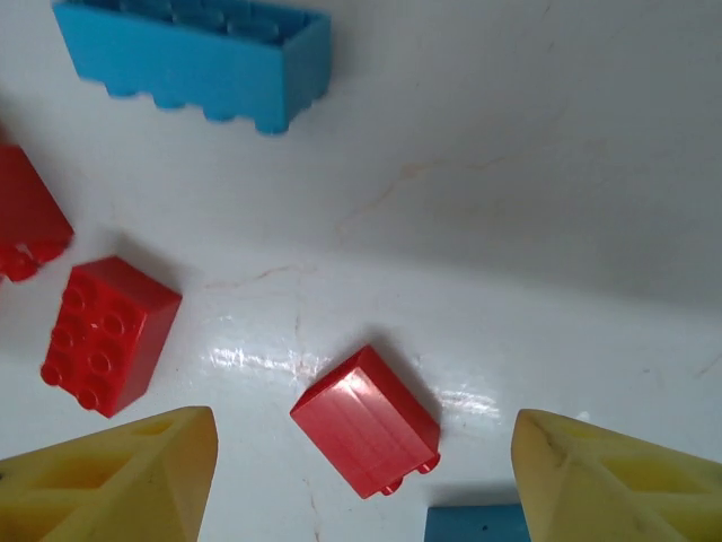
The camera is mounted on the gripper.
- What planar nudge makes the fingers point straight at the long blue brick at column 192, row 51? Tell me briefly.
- Slide 4.2 cm to the left and 7.2 cm up.
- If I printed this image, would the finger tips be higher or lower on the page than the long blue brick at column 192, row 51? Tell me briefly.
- In the image, the finger tips appear lower than the long blue brick at column 192, row 51.
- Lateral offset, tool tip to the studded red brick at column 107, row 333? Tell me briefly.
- 8.6 cm to the left or so.
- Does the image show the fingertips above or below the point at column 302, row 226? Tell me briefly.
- In the image, the fingertips are below the point at column 302, row 226.
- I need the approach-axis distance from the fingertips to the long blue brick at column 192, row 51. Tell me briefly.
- 4.8 cm along the approach axis.
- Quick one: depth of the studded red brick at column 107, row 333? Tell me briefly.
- The studded red brick at column 107, row 333 sits about 14.8 cm away.
